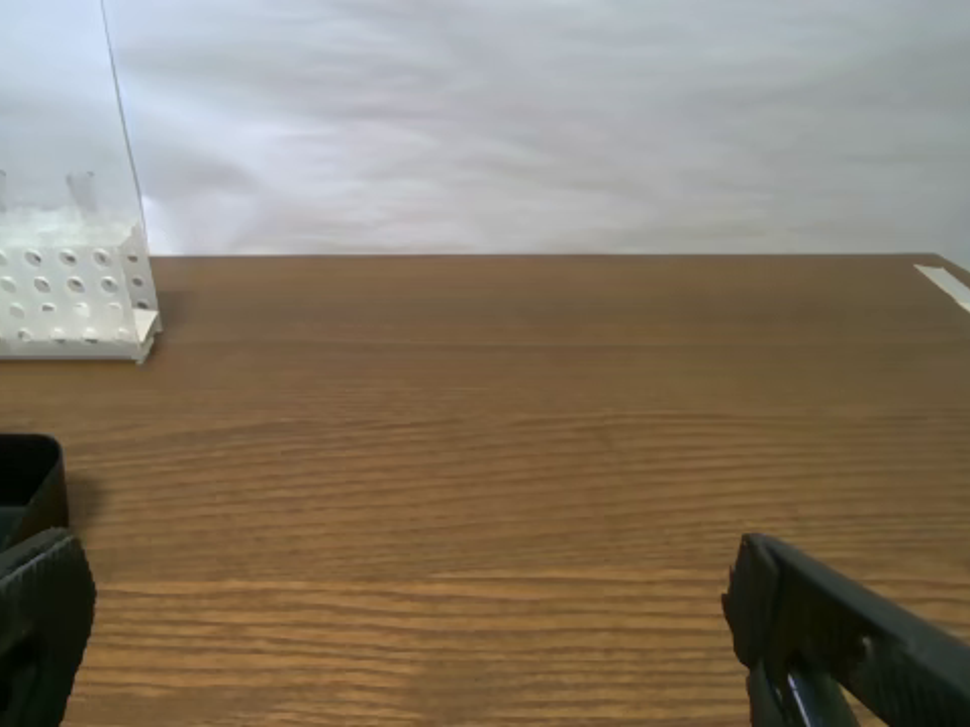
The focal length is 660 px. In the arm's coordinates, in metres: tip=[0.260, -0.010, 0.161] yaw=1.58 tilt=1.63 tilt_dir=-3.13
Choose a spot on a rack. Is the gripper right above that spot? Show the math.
Rack: pixel (7, 293)
Going straight down, the gripper lands: below the picture
Gap right in the picture ≈ -0.281 m
Gap up in the picture ≈ 0.305 m
Picture right, in the arm's axes = (cos(yaw), sin(yaw)) = (cos(1.58), sin(1.58)) = (-0.009, 1.000)
Picture up, in the arm's axes = (-sin(yaw), cos(yaw)) = (-1.000, -0.009)
Move = gap right × picture right + gap up × picture up = -0.281 × (-0.009, 1.000) + 0.305 × (-1.000, -0.009) = (-0.302, -0.284) m
Goal = tip + move = (0.260, -0.010) + (-0.302, -0.284) = (-0.042, -0.294) m
Length of the move = √((-0.302)² + (-0.284)²) = 0.415 m
Lined up (within 0.02 m)? 0.415 ≥ 0.02, so no
